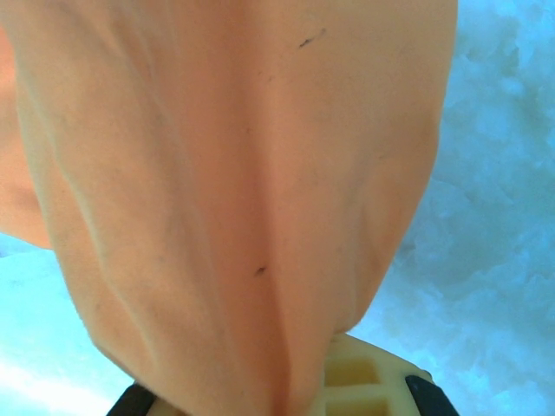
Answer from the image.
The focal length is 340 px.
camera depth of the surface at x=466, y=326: 21 cm
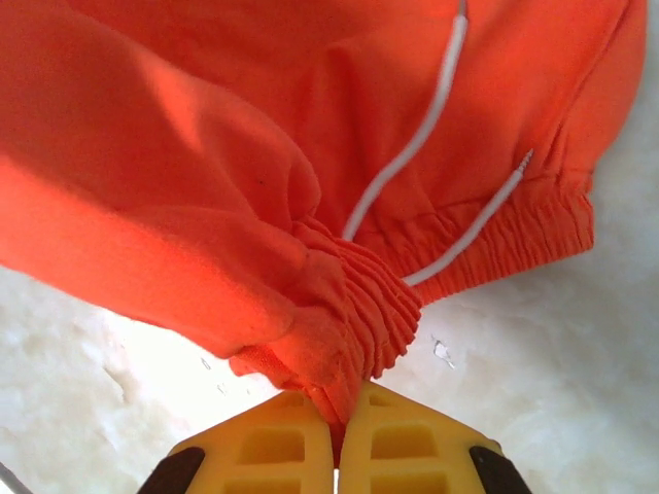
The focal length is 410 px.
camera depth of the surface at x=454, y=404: 21 cm
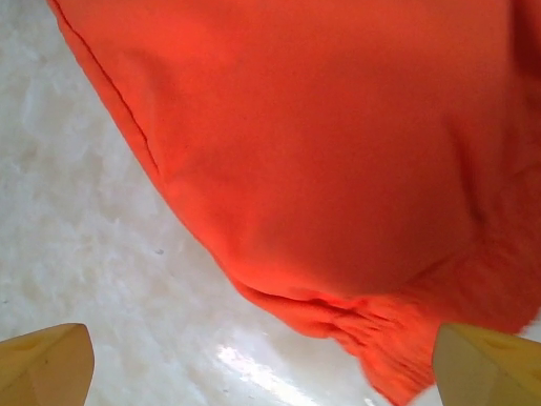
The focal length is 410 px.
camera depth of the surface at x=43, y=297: 31 cm
